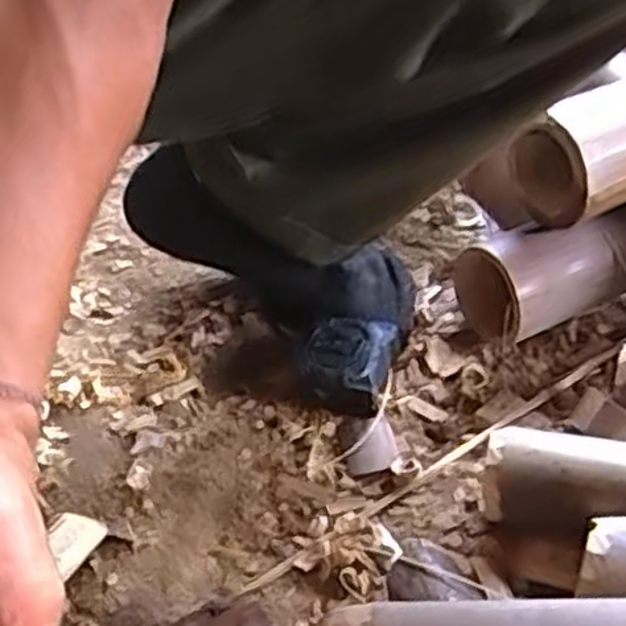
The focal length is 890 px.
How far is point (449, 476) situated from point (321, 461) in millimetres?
83

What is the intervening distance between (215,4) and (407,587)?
1.030 feet

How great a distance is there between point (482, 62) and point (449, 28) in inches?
1.22

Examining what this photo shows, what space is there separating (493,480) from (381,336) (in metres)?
0.151

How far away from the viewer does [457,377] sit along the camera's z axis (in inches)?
23.71

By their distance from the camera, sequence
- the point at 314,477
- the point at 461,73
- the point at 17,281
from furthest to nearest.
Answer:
the point at 314,477
the point at 461,73
the point at 17,281

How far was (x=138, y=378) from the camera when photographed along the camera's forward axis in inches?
24.95

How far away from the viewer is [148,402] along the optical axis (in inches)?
24.29

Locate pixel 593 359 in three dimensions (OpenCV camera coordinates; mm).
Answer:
(199, 34, 622)

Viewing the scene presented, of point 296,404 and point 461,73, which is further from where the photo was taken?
point 296,404

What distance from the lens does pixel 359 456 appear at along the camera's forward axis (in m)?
0.569

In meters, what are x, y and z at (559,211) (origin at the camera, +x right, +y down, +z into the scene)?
(0.158, -0.062, 0.577)

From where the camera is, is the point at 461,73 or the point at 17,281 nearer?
the point at 17,281

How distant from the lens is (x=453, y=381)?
603 millimetres

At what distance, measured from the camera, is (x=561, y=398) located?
59.8 centimetres

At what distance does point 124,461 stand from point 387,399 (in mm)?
179

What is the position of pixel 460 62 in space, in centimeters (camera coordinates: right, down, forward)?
(7.2, -11.8, 44.9)

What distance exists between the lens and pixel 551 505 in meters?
0.493

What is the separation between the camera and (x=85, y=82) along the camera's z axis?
0.342 metres

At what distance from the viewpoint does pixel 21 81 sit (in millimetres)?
334

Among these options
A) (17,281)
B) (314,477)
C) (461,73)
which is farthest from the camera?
(314,477)
